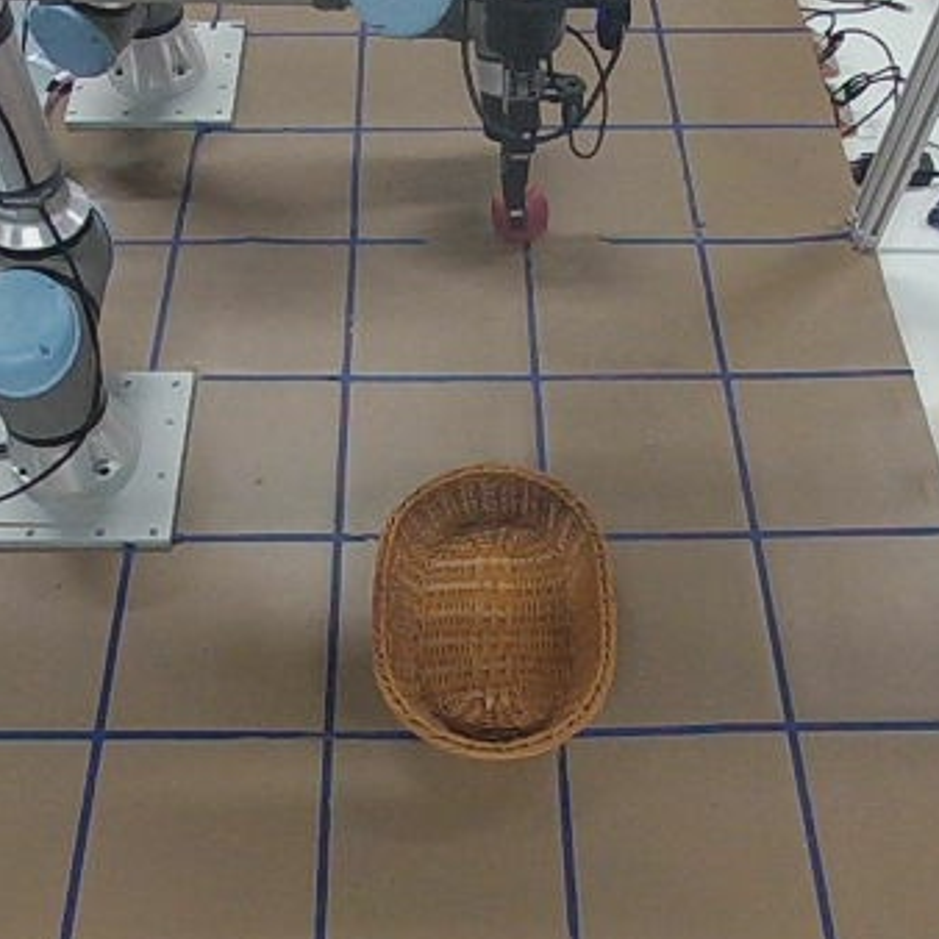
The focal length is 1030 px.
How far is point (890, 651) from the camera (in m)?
1.104
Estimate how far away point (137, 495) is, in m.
1.196
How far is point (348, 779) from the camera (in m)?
1.039
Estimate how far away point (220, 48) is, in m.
1.621
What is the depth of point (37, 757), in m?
1.055
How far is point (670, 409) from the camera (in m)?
1.270
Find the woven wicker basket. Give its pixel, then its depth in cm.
(495, 620), 110.6 cm
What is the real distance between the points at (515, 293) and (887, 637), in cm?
64.6
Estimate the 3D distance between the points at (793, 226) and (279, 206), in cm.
72.4
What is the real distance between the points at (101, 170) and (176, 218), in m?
0.150
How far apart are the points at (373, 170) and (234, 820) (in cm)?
97.1
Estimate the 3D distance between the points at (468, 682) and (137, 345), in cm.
64.0
